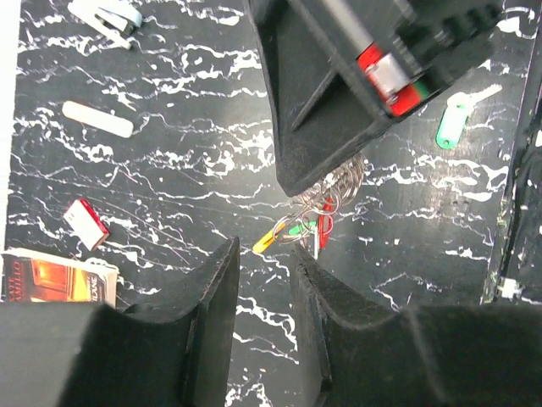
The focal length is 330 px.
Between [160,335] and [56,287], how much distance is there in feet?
1.816

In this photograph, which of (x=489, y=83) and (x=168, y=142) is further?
(x=168, y=142)

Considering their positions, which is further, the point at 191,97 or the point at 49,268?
the point at 49,268

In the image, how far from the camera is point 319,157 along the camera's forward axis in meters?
0.138

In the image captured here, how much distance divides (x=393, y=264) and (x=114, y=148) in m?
0.407

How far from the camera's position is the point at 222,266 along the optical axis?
0.108m

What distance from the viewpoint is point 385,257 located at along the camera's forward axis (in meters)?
0.384

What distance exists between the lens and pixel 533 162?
0.341 metres

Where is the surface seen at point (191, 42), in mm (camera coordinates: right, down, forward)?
(-97, -215, 437)

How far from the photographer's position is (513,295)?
353 millimetres

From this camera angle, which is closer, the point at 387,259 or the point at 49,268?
the point at 387,259

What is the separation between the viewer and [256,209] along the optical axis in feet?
1.391

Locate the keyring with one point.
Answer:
[329,199]

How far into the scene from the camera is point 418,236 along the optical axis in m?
0.373

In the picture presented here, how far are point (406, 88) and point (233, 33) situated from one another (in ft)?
1.285

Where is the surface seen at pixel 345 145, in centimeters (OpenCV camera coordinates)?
(2.9, -2.2, 12.0)

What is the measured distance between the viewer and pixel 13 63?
1.707ft

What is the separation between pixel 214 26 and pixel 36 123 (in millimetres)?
323
